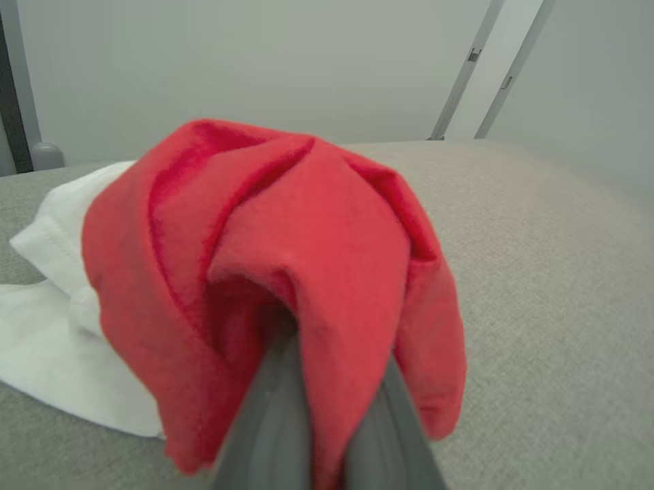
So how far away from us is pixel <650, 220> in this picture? 19.0 in
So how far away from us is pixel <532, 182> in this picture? 18.7 in
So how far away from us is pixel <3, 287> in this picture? 6.5 in
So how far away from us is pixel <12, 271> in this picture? 6.9 in
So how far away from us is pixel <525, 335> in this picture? 8.3 in
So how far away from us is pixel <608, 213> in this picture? 17.8 in
